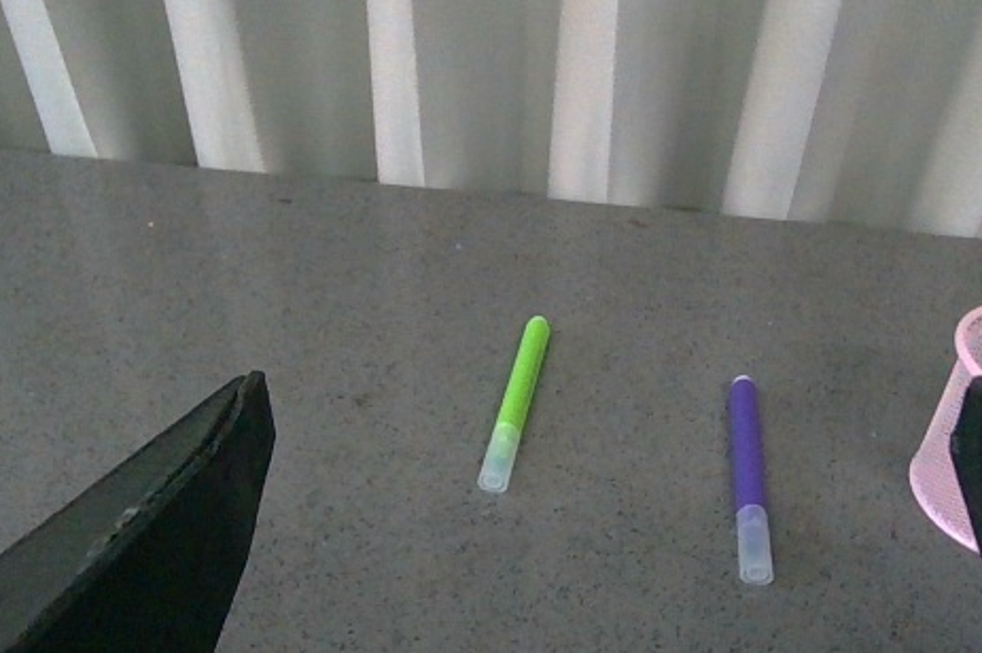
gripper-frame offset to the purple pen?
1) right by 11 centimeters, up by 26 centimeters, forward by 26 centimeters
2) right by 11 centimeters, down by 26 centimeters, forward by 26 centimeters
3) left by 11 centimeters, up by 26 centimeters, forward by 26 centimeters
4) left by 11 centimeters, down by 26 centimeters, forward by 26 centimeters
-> 2) right by 11 centimeters, down by 26 centimeters, forward by 26 centimeters
